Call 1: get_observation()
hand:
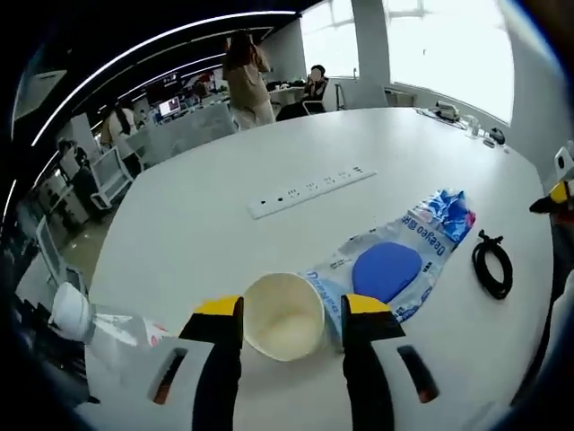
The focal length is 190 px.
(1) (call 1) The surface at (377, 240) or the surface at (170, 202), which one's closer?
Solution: the surface at (377, 240)
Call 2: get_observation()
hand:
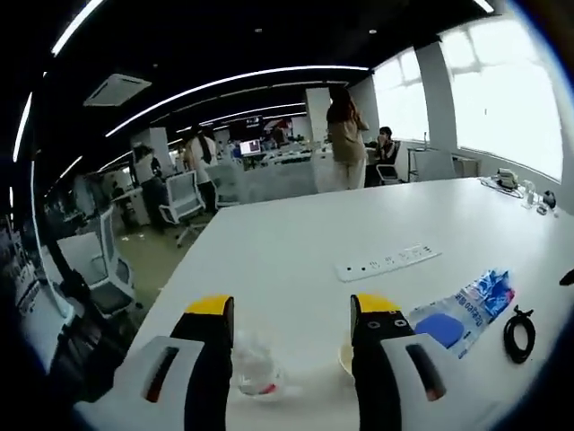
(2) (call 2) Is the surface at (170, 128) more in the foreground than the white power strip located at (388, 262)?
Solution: no
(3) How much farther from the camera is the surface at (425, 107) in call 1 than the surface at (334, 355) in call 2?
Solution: 143.2 cm
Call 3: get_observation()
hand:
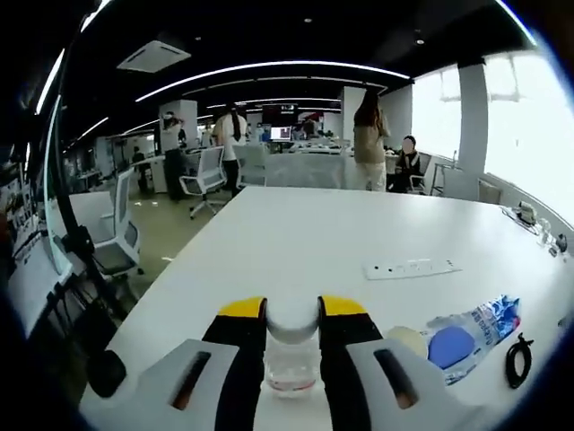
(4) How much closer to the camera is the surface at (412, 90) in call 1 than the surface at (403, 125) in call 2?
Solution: 129.0 cm
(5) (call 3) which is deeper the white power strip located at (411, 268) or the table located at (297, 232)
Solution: the table
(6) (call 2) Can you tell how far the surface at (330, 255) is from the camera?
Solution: 46.6 cm
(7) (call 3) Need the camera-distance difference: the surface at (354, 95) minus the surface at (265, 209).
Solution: 394.0 cm
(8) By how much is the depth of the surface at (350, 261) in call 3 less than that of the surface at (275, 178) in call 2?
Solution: 61.2 cm
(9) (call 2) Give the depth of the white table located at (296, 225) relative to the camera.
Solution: 65.2 cm
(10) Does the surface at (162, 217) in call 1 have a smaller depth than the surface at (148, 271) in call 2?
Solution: yes
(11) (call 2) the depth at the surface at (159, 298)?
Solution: 35.4 cm
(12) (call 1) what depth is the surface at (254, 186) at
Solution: 40.9 cm
